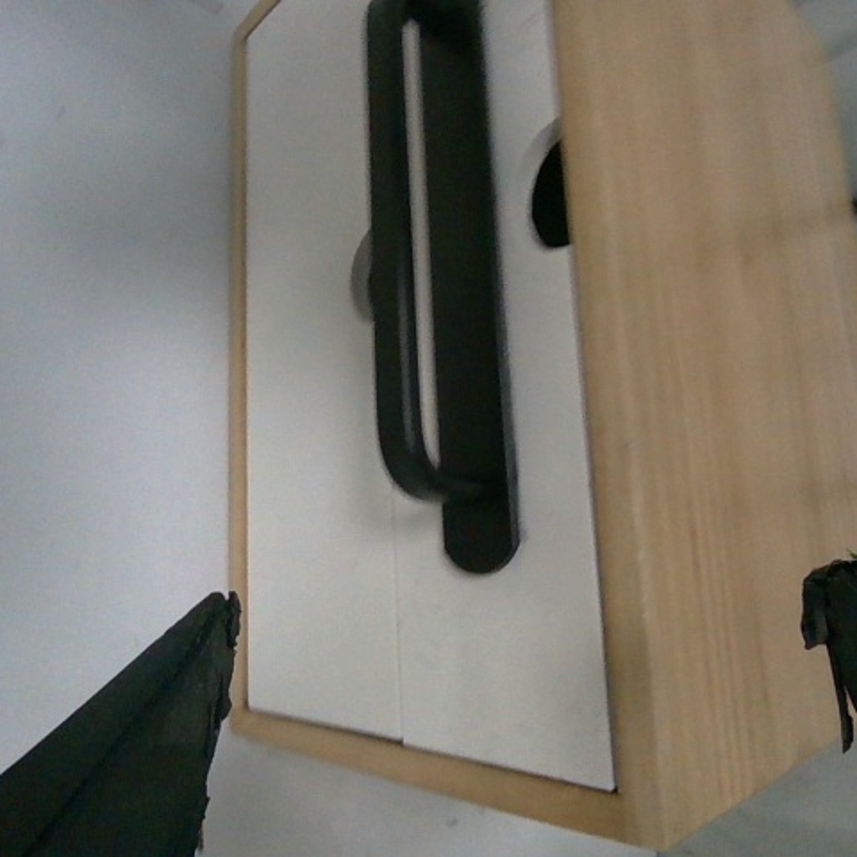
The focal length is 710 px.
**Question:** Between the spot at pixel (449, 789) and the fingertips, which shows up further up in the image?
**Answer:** the fingertips

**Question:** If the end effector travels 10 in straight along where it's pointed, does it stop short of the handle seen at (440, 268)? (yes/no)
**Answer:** no

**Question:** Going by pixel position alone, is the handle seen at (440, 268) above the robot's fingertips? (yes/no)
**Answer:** yes

